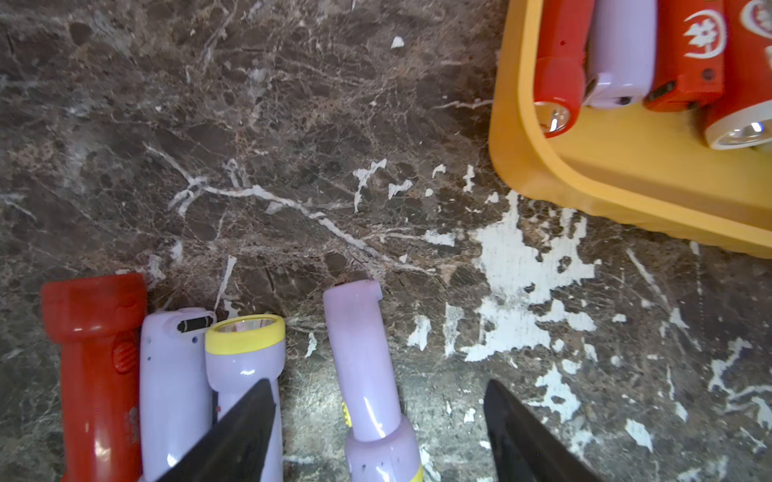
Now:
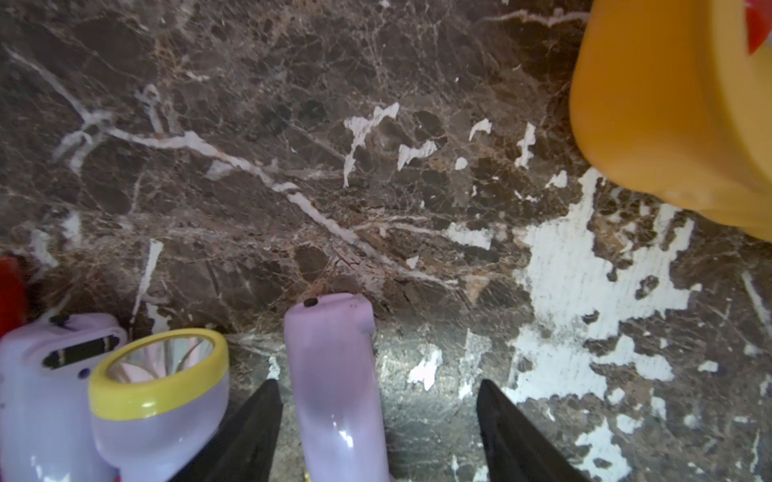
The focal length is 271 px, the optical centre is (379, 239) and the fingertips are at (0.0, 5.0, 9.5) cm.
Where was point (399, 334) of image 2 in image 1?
[399, 310]
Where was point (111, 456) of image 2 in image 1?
[216, 383]
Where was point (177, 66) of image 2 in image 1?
[248, 147]
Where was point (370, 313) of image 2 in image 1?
[379, 289]
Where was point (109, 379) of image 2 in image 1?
[220, 331]
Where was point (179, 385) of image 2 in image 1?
[262, 334]
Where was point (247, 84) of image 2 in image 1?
[292, 154]
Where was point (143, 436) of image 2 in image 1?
[240, 366]
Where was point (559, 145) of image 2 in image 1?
[490, 176]
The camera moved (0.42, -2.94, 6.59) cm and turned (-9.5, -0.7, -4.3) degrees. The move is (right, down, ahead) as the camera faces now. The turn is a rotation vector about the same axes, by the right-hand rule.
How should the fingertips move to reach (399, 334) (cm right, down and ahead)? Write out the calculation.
Match in image 1: (399, 310)
Lens distortion: small
Without the rotation = (399, 310) rotated by (9.5, 0.7, 4.3) degrees = (398, 265)
Parallax in y = 265 - 334 = -69 px
Pixels from centre = 265 - 239 = 26 px
Depth = (focal length · move down - pixels from centre · move ahead) / parallax = (271 · (-2.94) - 26 · 6.59) / (-69) = (-796.74 - 171.34) / (-69) = -968.08 / (-69) = 14.0 cm
Right of the camera ≈ 1.0 cm
Down from the camera ≈ 4.6 cm
Offset = (right, down, depth) - fingertips = (1.0, 4.6, 14.0) - (0.0, 5.0, 9.5) = (1.0, -0.4, 4.5) cm
Is that point where the fingertips would close? no
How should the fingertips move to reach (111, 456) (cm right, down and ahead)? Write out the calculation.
Match in image 1: (216, 383)
Lens distortion: small
Without the rotation = (216, 383) rotated by (9.5, 0.7, 4.3) degrees = (223, 318)
Parallax in y = 318 - 456 = -138 px
Pixels from centre = 318 - 239 = 79 px
Depth = (focal length · move down - pixels from centre · move ahead) / parallax = (271 · (-2.94) - 79 · 6.59) / (-138) = (-796.74 - 520.61) / (-138) = -1317.35 / (-138) = 9.5 cm
Right of the camera ≈ -9.4 cm
Down from the camera ≈ 7.2 cm
Offset = (right, down, depth) - fingertips = (-9.4, 7.2, 9.5) - (0.0, 5.0, 9.5) = (-9.4, 2.2, 0.0) cm
Is that point where the fingertips would close? no
